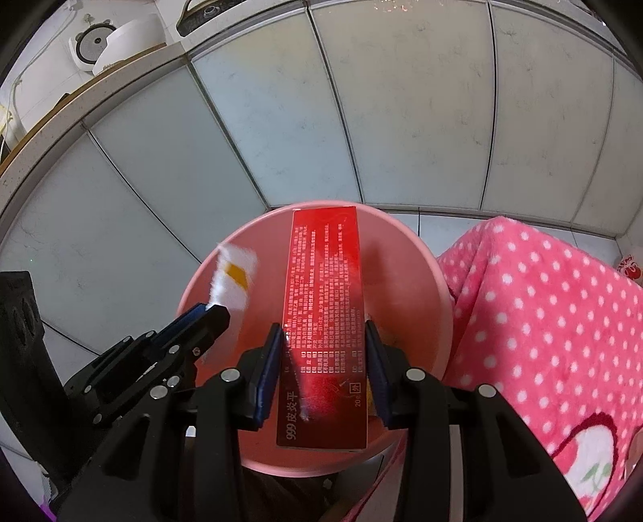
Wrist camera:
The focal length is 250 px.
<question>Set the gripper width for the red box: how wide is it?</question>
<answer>3.8 centimetres</answer>
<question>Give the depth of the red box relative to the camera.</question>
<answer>9.5 centimetres</answer>
